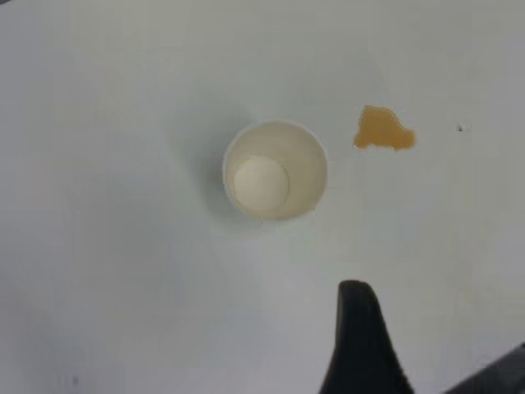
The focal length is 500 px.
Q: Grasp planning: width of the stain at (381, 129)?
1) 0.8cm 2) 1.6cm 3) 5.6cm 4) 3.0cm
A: 3) 5.6cm
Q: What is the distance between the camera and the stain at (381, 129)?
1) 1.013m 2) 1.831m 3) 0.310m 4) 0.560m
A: 4) 0.560m
